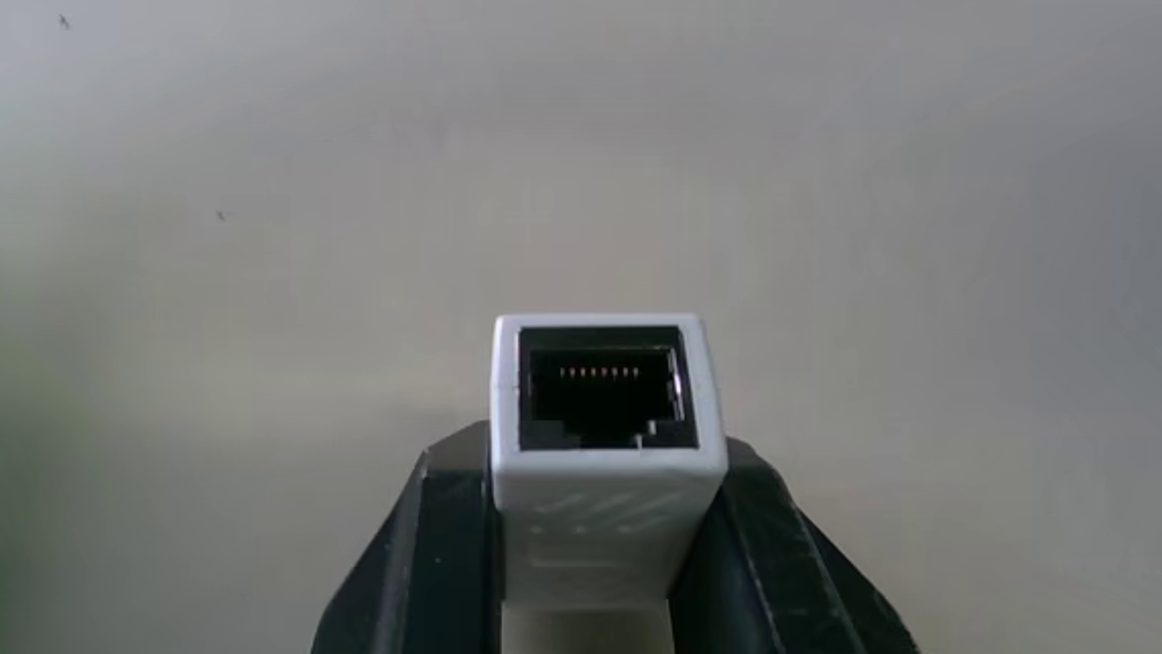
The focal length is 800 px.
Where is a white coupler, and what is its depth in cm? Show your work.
Position in the image: (600, 421)
Edge pixels: (606, 316), (610, 606)
Apparent span = √((610 - 606)² + (606 - 316)²) = 290 px
Actual span ≈ 3.2 cm
Depth = focal length · actual span / apparent span = 800 · 3.2 / 290 = 8.8 cm
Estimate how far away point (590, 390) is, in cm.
8.0
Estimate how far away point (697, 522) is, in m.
0.077
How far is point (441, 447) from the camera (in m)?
0.084
